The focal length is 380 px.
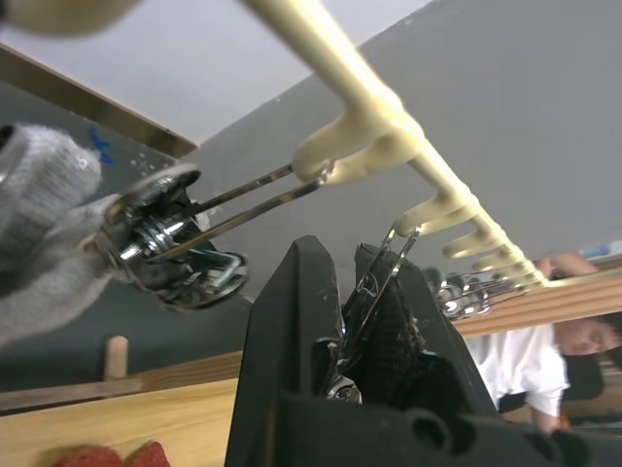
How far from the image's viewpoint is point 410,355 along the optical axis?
64mm

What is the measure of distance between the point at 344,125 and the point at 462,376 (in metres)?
0.05

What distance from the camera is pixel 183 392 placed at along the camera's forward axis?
0.30 m

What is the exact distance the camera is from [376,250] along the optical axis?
90 mm

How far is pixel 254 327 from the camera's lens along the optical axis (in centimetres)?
7.0

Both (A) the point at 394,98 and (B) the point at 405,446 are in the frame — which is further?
(A) the point at 394,98

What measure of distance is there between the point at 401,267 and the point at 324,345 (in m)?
0.03

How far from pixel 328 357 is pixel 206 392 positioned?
0.950 feet

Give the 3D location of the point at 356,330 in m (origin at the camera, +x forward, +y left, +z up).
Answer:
(0.078, -0.009, -0.019)

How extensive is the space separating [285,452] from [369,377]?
0.03 metres

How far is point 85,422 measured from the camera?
0.809 feet

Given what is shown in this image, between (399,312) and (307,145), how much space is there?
1.78 inches

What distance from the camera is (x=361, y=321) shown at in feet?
0.26

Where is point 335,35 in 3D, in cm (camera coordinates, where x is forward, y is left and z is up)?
(6.8, -0.5, 3.6)

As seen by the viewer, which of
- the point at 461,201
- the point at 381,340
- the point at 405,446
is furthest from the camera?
the point at 461,201

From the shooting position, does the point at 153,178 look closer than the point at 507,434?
No

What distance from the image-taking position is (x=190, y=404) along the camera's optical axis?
30.4cm

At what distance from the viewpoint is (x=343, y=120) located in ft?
0.27

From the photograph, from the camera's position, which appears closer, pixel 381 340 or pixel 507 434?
pixel 507 434

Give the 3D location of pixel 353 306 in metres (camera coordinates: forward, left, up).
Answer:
(0.079, -0.009, -0.015)

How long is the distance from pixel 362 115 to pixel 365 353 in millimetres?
49

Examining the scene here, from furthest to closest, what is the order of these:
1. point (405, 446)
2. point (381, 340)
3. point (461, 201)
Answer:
point (461, 201) > point (381, 340) > point (405, 446)

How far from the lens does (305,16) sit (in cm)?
6.3
